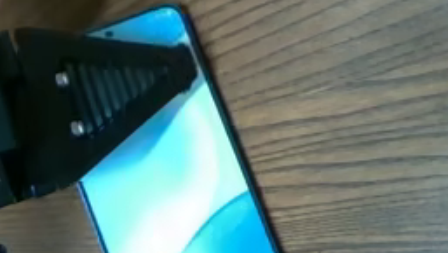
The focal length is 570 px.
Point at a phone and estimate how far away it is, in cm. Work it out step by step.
Location: (169, 196)
Opposite edges: (90, 212), (239, 153)
Span in pixels = √((239 - 90)² + (212 - 153)²) = 160 px
Actual span ≈ 7.9 cm
Distance = focal length × actual span / span in pixels = 570 × 7.9 / 160 = 28.1 cm
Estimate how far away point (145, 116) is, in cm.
25.6
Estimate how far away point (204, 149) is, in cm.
27.9
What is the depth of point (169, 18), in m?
0.28
